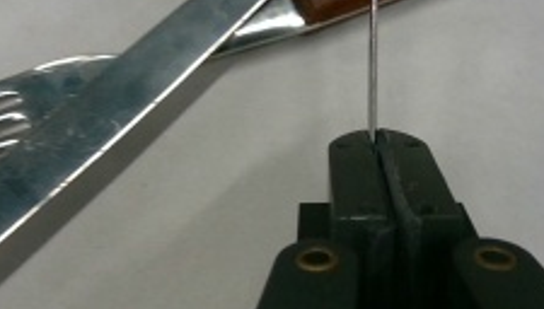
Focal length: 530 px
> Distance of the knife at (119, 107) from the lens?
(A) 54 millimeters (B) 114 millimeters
(B)
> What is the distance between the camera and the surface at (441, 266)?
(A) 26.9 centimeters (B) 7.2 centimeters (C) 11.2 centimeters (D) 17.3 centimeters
(B)
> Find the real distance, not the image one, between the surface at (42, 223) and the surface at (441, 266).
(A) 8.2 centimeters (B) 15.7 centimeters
(A)
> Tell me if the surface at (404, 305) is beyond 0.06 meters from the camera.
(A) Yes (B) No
(A)
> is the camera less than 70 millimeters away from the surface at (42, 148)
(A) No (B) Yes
(A)
